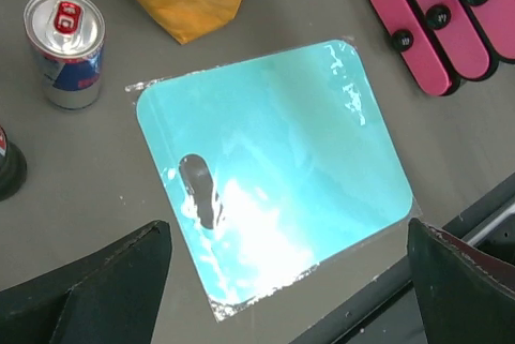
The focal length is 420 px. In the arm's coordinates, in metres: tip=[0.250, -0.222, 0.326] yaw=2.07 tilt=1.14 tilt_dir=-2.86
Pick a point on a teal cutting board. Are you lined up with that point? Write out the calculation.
Teal cutting board: at (281, 136)
Going straight down, the gripper lands at: (163, 256)
Offset right in the image ≈ 0.127 m
Offset up in the image ≈ 0.141 m
Image right, in the arm's axes = (cos(yaw), sin(yaw)) = (cos(2.07), sin(2.07)) = (-0.479, 0.878)
Image up, in the arm's axes = (-sin(yaw), cos(yaw)) = (-0.878, -0.479)
Move = offset right × image right + offset up × image up = 0.127 × (-0.479, 0.878) + 0.141 × (-0.878, -0.479) = (-0.185, 0.044) m
Target = tip + move = (0.250, -0.222) + (-0.185, 0.044) = (0.065, -0.178) m
Distance to move = √((-0.185)² + 0.044²) = 0.190 m
Lined up (within 0.02 m)? 0.190 ≥ 0.02, so no
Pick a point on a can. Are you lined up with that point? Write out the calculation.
Can: at (63, 24)
Going straight down, the gripper lands at: (163, 256)
Offset right in the image ≈ -0.098 m
Offset up in the image ≈ 0.156 m
Image right, in the arm's axes = (cos(yaw), sin(yaw)) = (cos(2.07), sin(2.07)) = (-0.479, 0.878)
Image up, in the arm's axes = (-sin(yaw), cos(yaw)) = (-0.878, -0.479)
Move = offset right × image right + offset up × image up = -0.098 × (-0.479, 0.878) + 0.156 × (-0.878, -0.479) = (-0.090, -0.161) m
Target = tip + move = (0.250, -0.222) + (-0.090, -0.161) = (0.160, -0.383) m
Distance to move = √((-0.090)² + (-0.161)²) = 0.184 m
Lined up (within 0.02 m)? 0.184 ≥ 0.02, so no
